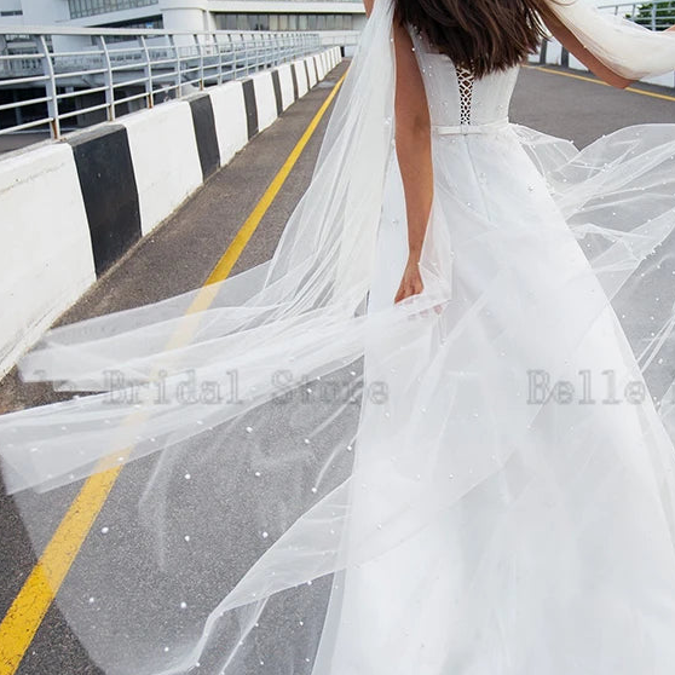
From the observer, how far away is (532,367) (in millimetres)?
2004

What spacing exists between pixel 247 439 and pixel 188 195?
710 centimetres

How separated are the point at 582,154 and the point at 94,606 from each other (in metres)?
2.17

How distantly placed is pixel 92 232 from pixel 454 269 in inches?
184

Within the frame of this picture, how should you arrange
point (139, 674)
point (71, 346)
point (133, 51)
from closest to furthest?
point (139, 674), point (71, 346), point (133, 51)

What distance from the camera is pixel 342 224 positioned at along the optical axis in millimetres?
2809

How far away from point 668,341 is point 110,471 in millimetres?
1803

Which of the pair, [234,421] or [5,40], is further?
[5,40]

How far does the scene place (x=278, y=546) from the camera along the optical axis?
7.43 feet

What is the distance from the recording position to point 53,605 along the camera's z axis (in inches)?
112

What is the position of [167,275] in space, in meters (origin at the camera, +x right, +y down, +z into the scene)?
(-1.20, -0.45, 6.29)

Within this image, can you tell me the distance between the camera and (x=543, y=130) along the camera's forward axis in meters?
12.0

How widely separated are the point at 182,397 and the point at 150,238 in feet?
16.2

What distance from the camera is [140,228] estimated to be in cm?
752

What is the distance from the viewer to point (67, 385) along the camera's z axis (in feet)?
13.2

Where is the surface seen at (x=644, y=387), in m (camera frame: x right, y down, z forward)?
(0.74, 0.12, 2.02)

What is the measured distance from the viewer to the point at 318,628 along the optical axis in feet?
7.65

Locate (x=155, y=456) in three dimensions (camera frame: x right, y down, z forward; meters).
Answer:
(-0.55, 0.36, 2.74)

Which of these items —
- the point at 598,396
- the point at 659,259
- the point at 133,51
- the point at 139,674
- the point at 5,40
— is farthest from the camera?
the point at 133,51

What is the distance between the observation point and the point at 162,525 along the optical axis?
8.71 ft

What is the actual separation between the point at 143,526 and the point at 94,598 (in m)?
0.24

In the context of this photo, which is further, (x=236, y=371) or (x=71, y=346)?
(x=71, y=346)

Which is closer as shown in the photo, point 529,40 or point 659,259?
point 529,40
